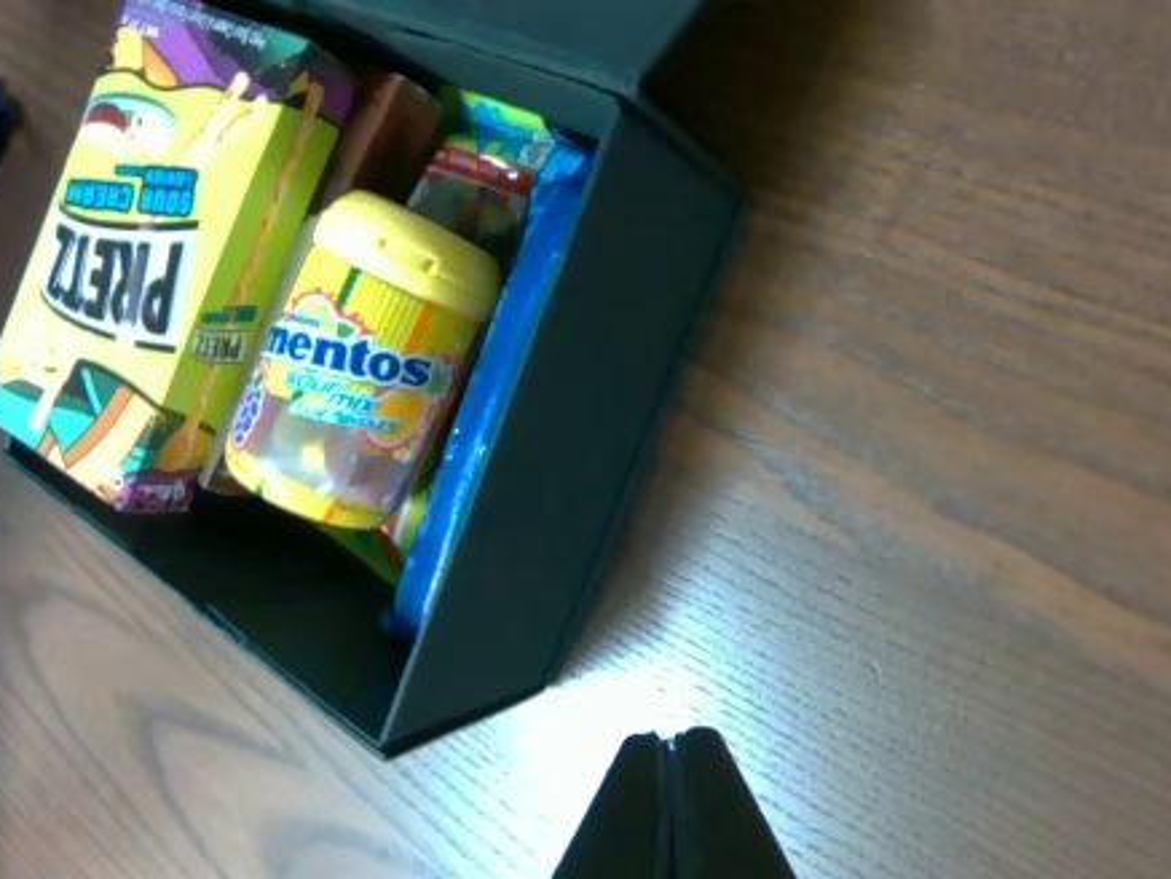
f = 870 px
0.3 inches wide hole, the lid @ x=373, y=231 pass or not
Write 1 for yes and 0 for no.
0

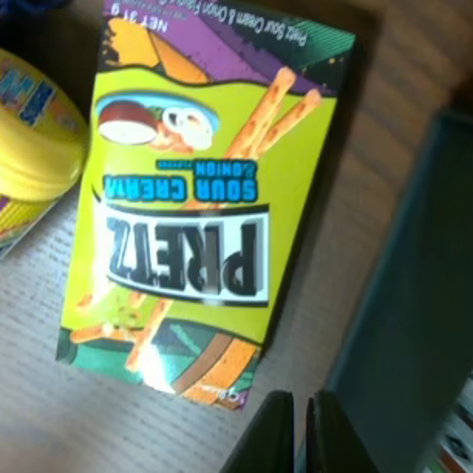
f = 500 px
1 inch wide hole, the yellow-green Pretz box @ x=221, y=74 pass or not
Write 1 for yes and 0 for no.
0

